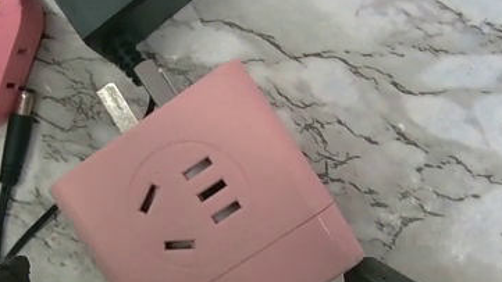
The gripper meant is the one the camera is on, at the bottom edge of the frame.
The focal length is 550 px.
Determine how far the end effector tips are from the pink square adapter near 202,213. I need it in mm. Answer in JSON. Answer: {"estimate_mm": 22}
